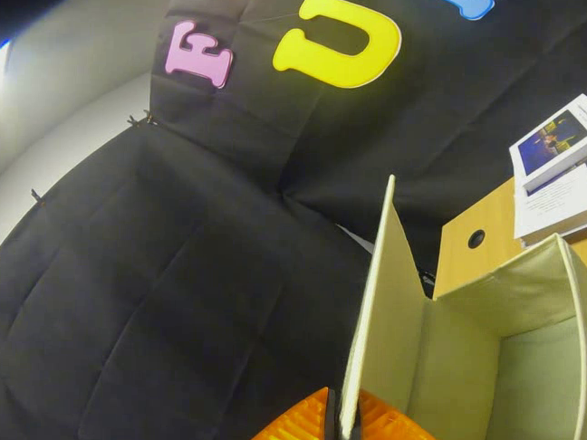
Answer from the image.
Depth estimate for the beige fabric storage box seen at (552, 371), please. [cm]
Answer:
The depth is 20.0 cm.
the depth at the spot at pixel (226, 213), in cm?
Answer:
The spot at pixel (226, 213) sits about 100.1 cm away.
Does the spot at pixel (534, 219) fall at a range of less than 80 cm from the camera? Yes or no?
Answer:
Yes.
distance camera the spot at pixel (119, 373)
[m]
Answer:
It's about 0.613 m away.
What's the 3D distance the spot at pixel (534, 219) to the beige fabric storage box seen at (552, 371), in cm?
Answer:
Estimated: 27.7 cm.
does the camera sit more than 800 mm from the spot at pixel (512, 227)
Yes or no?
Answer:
No.
